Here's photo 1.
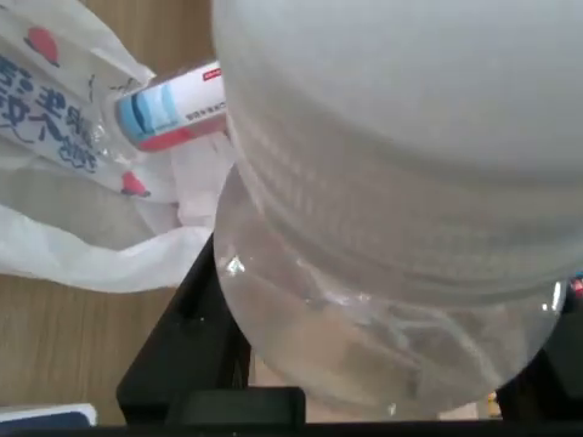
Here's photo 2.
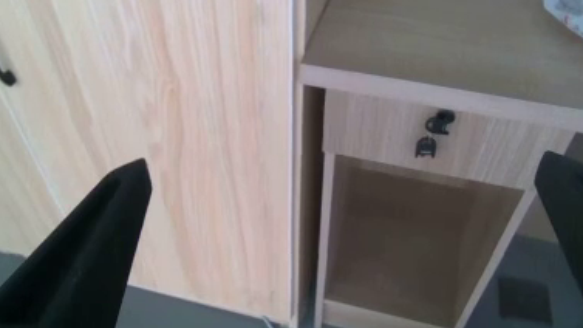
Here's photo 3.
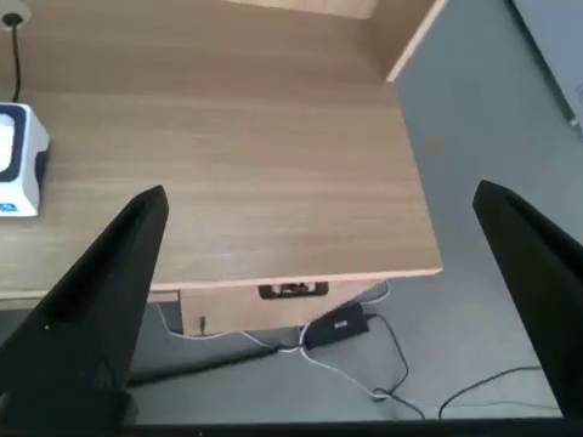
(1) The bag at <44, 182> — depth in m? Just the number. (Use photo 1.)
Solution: 0.300
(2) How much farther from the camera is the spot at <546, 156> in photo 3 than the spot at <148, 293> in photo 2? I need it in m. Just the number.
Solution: 0.807
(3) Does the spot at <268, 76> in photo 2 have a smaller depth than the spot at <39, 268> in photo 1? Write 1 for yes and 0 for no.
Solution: 0
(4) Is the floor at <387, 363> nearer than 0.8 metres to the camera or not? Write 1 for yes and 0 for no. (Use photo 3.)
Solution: 0
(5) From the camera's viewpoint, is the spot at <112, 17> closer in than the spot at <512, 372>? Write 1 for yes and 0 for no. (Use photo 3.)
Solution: 1
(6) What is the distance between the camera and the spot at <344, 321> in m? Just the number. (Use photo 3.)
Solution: 1.216
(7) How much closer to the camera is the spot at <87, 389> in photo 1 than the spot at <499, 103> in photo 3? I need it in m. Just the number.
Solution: 1.579
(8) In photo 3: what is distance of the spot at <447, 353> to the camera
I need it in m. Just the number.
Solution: 1.324
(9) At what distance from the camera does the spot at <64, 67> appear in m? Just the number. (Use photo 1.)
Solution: 0.332
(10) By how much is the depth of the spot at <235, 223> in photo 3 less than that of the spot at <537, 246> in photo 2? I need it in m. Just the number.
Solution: 0.614
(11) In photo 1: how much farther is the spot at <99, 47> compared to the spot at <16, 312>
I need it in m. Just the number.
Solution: 0.097
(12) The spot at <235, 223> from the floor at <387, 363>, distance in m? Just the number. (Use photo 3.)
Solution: 0.957
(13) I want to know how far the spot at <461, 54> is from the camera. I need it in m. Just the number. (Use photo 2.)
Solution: 0.568
